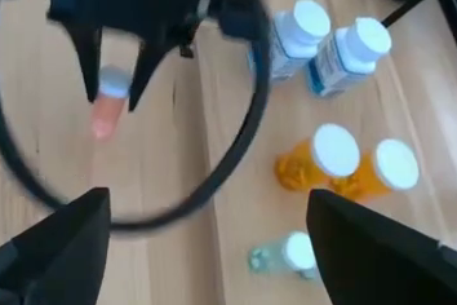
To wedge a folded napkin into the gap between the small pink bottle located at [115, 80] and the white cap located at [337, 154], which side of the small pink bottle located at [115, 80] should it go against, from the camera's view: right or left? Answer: right
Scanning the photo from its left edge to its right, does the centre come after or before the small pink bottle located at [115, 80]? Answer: after
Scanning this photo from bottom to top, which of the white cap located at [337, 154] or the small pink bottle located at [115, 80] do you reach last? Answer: the small pink bottle
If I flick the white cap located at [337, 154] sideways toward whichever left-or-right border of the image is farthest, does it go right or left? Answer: left
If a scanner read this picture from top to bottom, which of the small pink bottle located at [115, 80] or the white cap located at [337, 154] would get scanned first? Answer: the small pink bottle
